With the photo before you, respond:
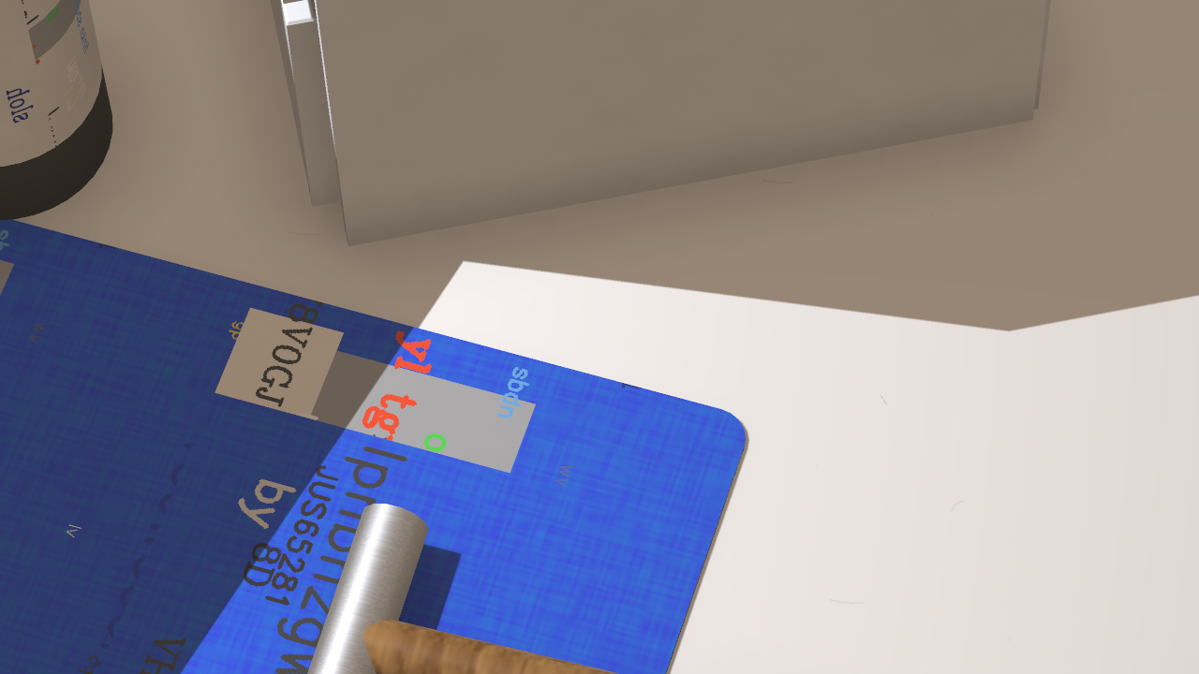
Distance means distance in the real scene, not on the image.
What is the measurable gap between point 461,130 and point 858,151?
0.177 meters

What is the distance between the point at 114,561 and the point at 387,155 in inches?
7.58

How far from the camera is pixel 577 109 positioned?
1.765 meters

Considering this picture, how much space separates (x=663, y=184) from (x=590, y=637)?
208 mm

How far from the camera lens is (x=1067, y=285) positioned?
180.0cm

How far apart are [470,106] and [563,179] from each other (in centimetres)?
7.4

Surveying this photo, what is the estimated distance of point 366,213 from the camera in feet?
5.901

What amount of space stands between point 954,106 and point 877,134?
3.4 centimetres

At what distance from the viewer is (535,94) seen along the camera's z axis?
1.749 m

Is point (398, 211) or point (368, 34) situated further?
point (398, 211)

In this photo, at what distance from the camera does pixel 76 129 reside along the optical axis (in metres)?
1.799

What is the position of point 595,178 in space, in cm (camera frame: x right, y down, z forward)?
(-0.2, -6.5, 181.1)

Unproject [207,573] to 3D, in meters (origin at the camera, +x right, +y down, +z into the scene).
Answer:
(-0.153, 0.092, 1.740)

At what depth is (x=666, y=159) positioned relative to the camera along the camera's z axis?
1.810m

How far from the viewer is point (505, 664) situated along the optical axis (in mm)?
1689

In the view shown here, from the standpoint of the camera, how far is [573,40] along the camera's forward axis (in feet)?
5.653

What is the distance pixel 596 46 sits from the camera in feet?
5.674

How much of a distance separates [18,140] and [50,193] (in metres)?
0.045

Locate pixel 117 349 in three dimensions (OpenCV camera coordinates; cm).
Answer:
(-19.4, 0.5, 179.2)
